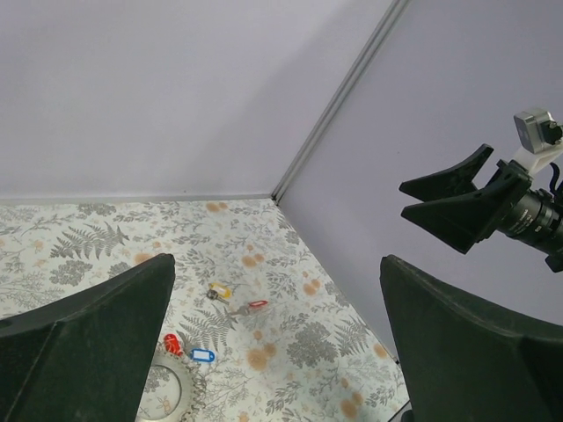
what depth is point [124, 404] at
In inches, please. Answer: Roughly 4.0 inches
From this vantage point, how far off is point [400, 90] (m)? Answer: Roughly 0.909 metres
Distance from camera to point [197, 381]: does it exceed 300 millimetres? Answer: Yes
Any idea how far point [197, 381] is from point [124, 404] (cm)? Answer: Roughly 55.8 centimetres
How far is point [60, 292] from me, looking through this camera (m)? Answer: Roughly 0.592 metres
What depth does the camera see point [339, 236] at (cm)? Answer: Roughly 107.0 centimetres
